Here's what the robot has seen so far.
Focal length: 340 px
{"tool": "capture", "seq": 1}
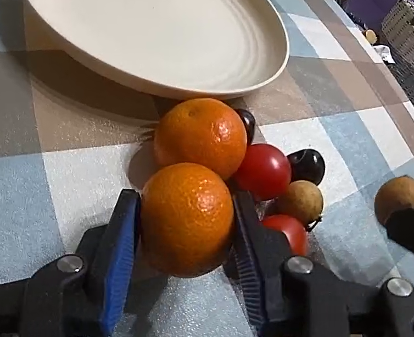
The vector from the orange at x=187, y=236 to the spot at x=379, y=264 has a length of 6.6 in.
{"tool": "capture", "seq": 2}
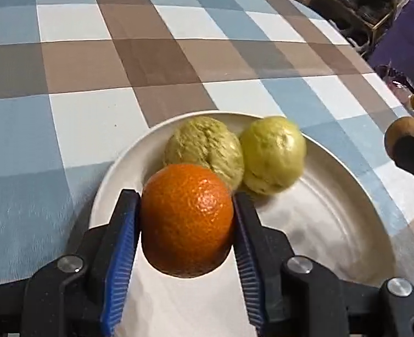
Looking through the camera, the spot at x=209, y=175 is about 4.6 in away.
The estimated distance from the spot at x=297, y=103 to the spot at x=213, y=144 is 6.7 in.
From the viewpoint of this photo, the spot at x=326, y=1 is 56.5 in away.
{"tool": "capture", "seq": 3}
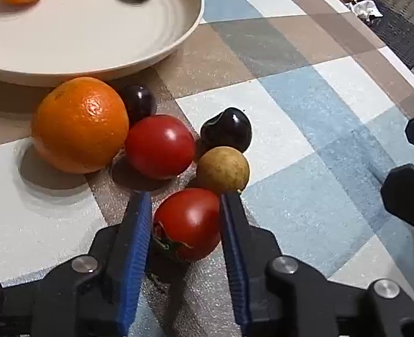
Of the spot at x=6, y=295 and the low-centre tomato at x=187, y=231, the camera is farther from the low-centre tomato at x=187, y=231.
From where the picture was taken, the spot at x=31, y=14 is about 7.4 in away.
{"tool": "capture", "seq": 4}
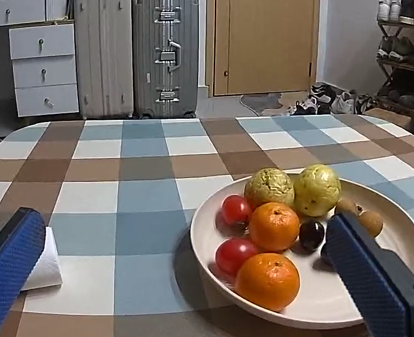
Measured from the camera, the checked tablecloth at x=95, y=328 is 7.8 in away.
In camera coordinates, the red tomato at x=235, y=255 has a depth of 9.3 in.
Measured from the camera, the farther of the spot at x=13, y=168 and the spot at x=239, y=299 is the spot at x=13, y=168.
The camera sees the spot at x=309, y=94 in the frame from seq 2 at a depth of 13.4 in.
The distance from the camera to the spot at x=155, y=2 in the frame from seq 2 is 13.6 in.
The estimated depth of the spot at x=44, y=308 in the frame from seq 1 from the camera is 2.5 in.
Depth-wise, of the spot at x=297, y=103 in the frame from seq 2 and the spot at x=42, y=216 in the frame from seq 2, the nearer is the spot at x=42, y=216 in the frame from seq 2.
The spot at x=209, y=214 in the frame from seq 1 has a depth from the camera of 4.2 in.
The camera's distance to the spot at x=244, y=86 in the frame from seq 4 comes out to 98.8 in.
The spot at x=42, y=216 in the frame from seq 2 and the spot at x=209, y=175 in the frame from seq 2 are 4.3 in apart.
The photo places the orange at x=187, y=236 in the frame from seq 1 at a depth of 4.1 in.
